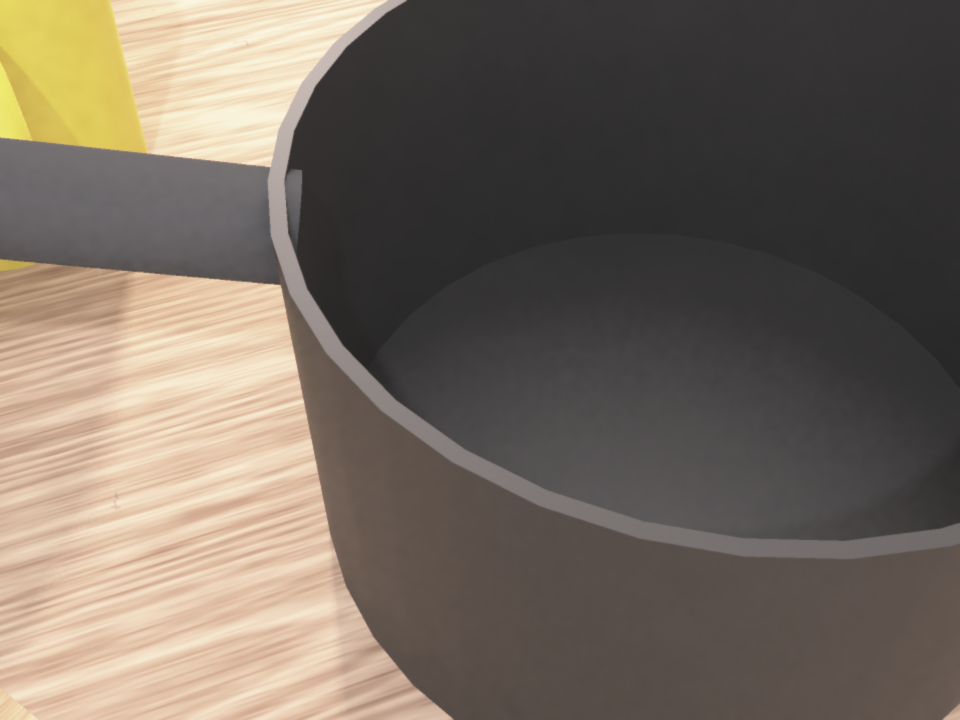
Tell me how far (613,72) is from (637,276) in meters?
0.058

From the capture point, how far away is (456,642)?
0.227 meters

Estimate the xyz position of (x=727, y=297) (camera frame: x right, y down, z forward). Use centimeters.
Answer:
(6.7, -1.7, 33.2)

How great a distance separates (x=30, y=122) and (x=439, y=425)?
130 mm

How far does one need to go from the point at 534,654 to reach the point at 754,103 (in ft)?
0.538

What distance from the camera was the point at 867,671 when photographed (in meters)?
0.204

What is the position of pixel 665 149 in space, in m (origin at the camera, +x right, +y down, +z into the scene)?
(0.049, -0.056, 0.327)

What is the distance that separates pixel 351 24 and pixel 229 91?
0.053 m

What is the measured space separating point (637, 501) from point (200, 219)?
12.5 centimetres

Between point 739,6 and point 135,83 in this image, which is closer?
point 739,6

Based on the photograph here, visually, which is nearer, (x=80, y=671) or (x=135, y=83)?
(x=80, y=671)

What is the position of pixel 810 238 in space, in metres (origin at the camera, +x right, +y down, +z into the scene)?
(0.089, -0.033, 0.333)

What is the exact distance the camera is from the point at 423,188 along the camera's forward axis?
0.302m

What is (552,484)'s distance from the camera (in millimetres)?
291

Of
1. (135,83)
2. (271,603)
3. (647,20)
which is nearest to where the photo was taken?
(271,603)

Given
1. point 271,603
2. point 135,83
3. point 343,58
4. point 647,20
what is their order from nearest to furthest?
point 343,58 < point 271,603 < point 647,20 < point 135,83

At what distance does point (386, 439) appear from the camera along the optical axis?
0.194 metres

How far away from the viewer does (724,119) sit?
1.041ft

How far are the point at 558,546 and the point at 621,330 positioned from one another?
14.7 cm

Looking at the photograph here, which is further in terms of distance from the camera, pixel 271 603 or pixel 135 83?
pixel 135 83

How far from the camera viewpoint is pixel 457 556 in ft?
0.665

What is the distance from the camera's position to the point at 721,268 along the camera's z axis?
34.0cm

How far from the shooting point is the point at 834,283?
336 mm
